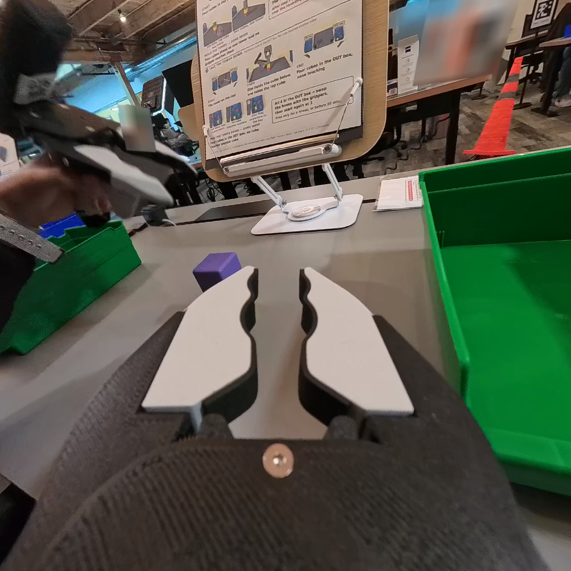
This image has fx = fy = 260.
Looking at this photo, what's the depth of the spot at <447, 212>? A rough figure will do.
around 33 cm
How much more distant than the spot at <265, 385> is the spot at <189, 296>? A rough figure will do.
around 17 cm
How far does the camera sit from the spot at <390, 331>? A rough figure will do.
around 9 cm
Which has the larger depth value, the spot at <206, 222> or the spot at <199, 39>?
the spot at <206, 222>
What depth would a depth sensor at the camera report for the spot at <518, 461>? A rough figure will do.
around 12 cm
What distance separates the spot at <390, 331> from the spot at <447, 212>? A rough figure will do.
around 31 cm
